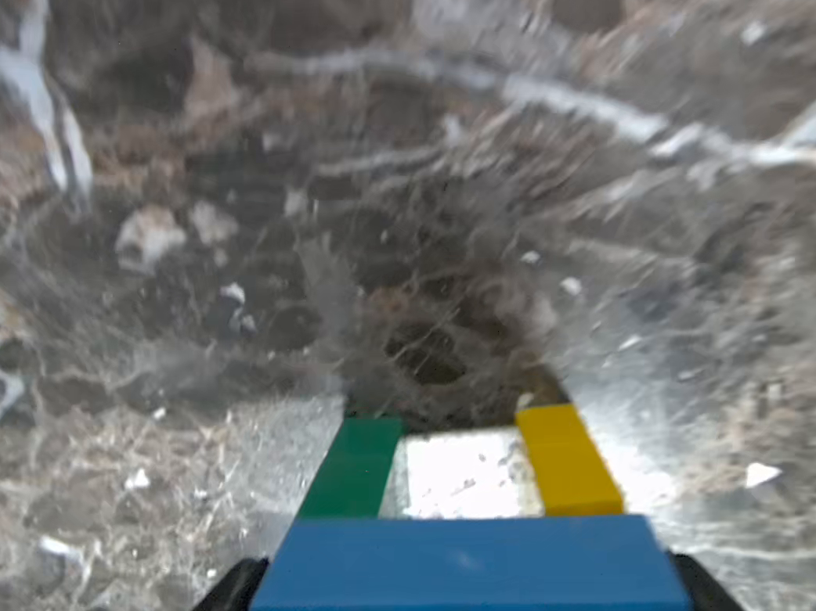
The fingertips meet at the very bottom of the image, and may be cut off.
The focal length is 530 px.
Operator: How far must the fingertips go to be at the blue brick located at (470, 605)?
Robot: 0.023m.
